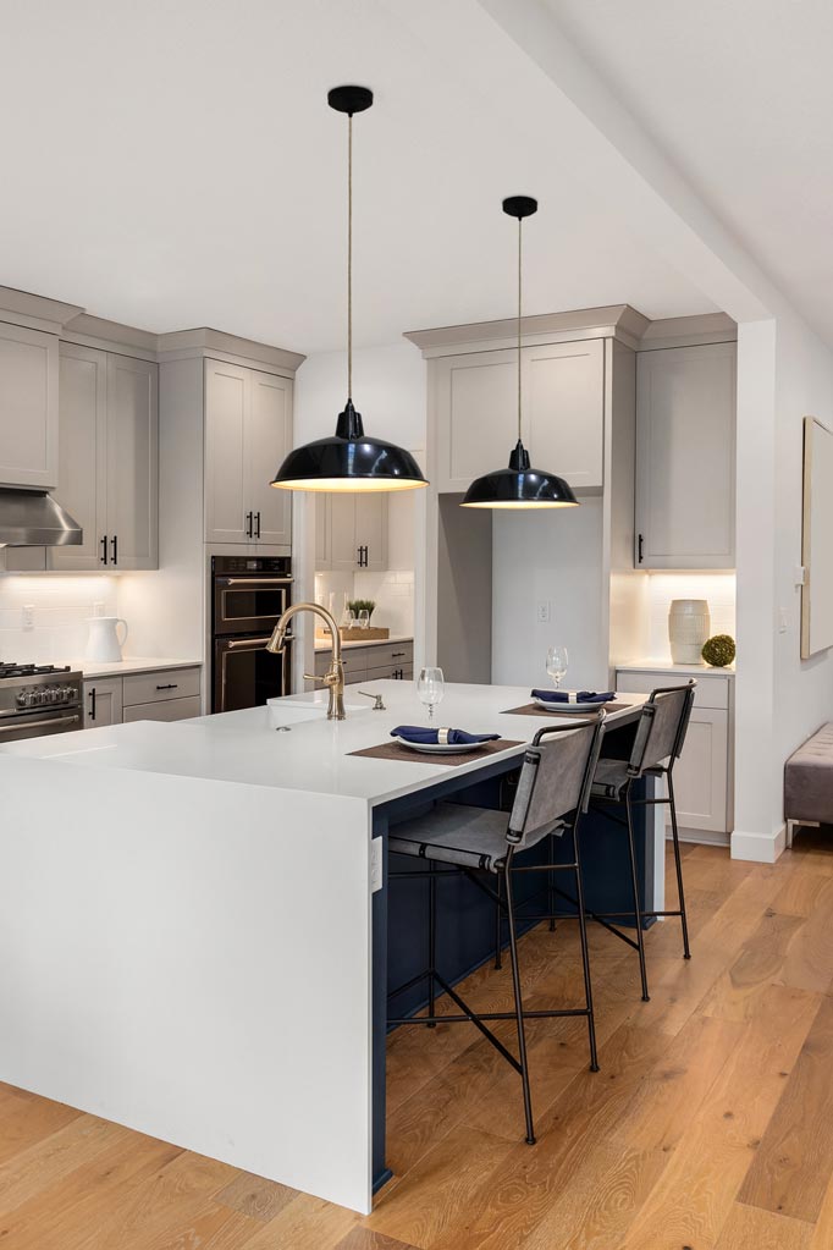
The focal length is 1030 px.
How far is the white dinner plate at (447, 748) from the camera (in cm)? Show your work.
Edges: (395, 744), (486, 746)
Real size ≈ 23.9 cm
Size in pixels = √((486 − 395)² + (746 − 744)²) = 91 px
Distance from the camera = focal length × real size ÷ size in pixels = 1030 × 23.9 ÷ 91 = 270.5 cm
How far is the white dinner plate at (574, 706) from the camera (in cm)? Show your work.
Edges: (532, 705), (605, 707)
Real size ≈ 25.4 cm
Size in pixels = √((605 − 532)² + (707 − 705)²) = 73 px
Distance from the camera = focal length × real size ÷ size in pixels = 1030 × 25.4 ÷ 73 = 358.4 cm
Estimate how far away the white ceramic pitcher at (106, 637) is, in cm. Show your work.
Edges: (106, 616), (106, 664)
Real size ≈ 25.9 cm
Size in pixels = 664 − 616 = 48 px
Distance from the camera = focal length × real size ÷ size in pixels = 1030 × 25.9 ÷ 48 = 555.8 cm
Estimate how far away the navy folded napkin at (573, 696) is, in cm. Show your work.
Edges: (530, 696), (614, 697)
Real size ≈ 30.1 cm
Size in pixels = √((614 − 530)² + (697 − 696)²) = 84 px
Distance from the camera = focal length × real size ÷ size in pixels = 1030 × 30.1 ÷ 84 = 369.1 cm
